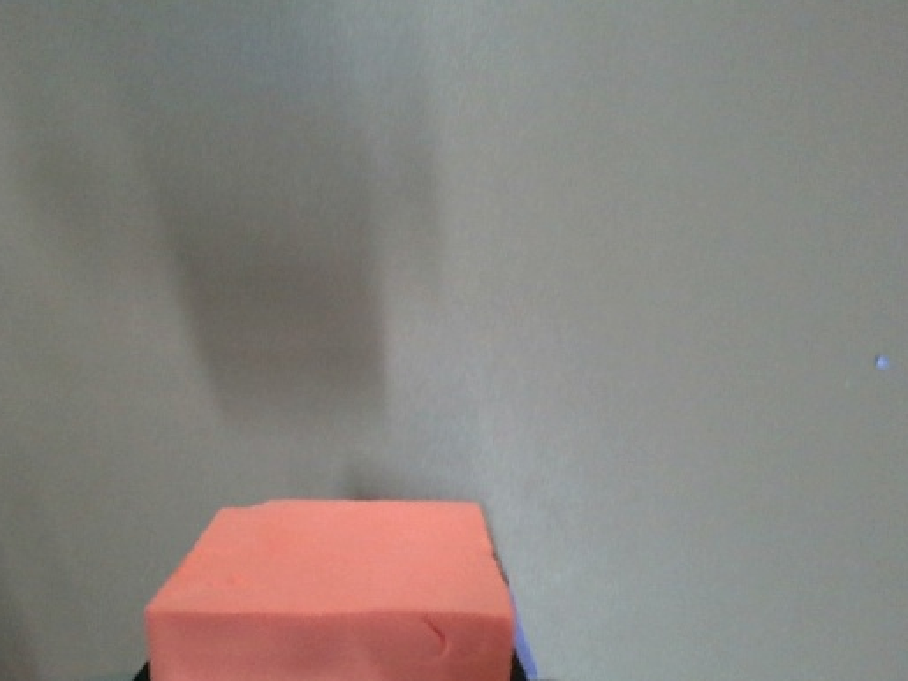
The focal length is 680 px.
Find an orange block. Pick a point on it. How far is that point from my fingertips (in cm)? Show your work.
Where the fingertips would meet: pixel (344, 663), depth ≈ 16.4 cm
Orange block: pixel (329, 636), depth ≈ 11.4 cm
Forward = object depth - fingertip depth = 11.4 - 16.4 = -5.0 cm
Right of the fingertips ≈ 0.1 cm
Down from the fingertips ≈ -2.4 cm
Straight-line distance = √(forward² + right² + down²) = √((-5.0)² + 0.1² + (-2.4)²) = 5.5 cm
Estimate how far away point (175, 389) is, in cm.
27.2
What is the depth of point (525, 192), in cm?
25.2
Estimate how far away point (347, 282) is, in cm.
26.1
